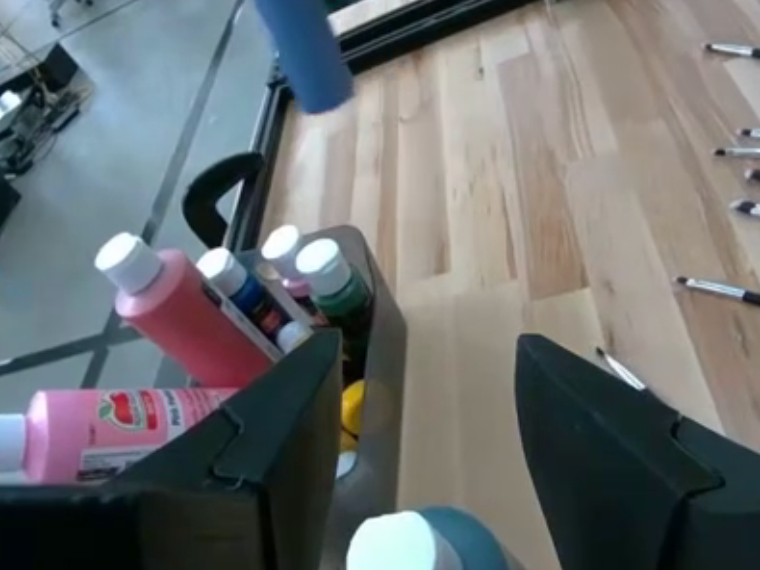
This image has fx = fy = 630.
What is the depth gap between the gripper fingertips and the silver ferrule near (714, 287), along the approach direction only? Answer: Approximately 0.228 metres.
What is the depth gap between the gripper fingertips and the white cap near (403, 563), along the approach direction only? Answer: Approximately 0.032 metres.
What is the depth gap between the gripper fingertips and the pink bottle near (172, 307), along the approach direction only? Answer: Approximately 0.217 metres.
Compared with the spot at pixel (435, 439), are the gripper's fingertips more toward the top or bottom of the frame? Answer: Top.
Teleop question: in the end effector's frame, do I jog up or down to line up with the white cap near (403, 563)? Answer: Down.
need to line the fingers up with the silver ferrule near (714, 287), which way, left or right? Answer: Right.
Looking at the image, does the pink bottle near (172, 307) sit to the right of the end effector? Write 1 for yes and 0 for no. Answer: 0
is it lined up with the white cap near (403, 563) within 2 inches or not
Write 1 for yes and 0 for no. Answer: 0
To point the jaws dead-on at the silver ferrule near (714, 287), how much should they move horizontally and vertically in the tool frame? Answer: Right by 0.181 metres, down by 0.077 metres.
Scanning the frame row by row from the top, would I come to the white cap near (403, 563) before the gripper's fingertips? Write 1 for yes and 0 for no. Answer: 0.
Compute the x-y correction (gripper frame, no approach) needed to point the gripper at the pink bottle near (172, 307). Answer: Left by 0.123 metres, down by 0.084 metres.
